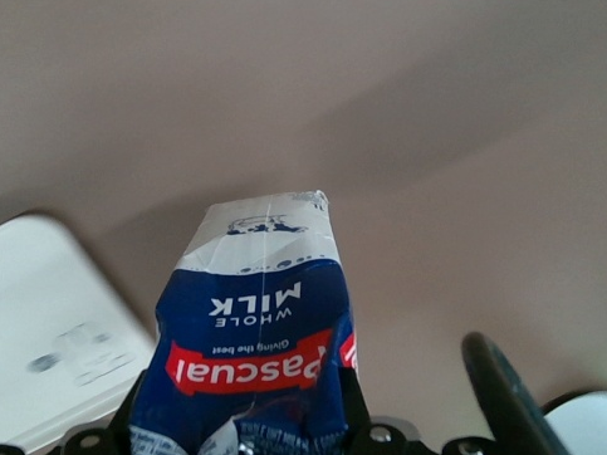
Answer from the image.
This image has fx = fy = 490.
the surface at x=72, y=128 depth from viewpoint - 38.1 centimeters
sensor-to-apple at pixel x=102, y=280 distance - no apple in view
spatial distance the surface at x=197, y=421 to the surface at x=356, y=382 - 5.1 centimeters
